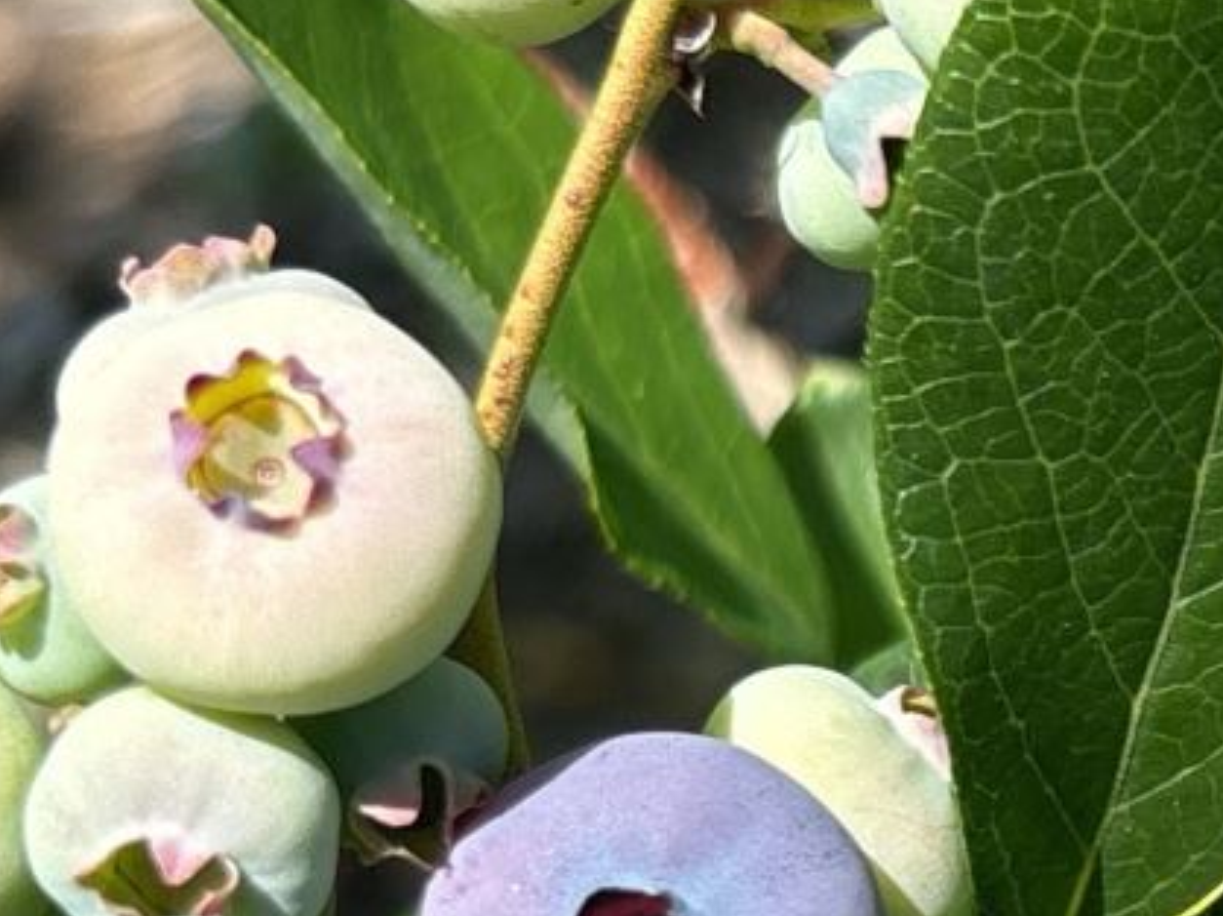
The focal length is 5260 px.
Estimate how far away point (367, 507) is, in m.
0.17
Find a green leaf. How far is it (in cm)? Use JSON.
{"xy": [1221, 311], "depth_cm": 18.5}
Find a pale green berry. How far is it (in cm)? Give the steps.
Location: (264, 490)
Edges: (130, 279), (405, 680)
Size in the image = √((405 - 130)² + (680 - 279)²) = 486 px
Real size ≈ 1.6 cm
Distance from the camera = focal length · real size / size in the image = 5260 · 1.6 / 486 = 17.3 cm
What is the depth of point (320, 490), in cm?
17.2
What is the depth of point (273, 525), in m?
0.17
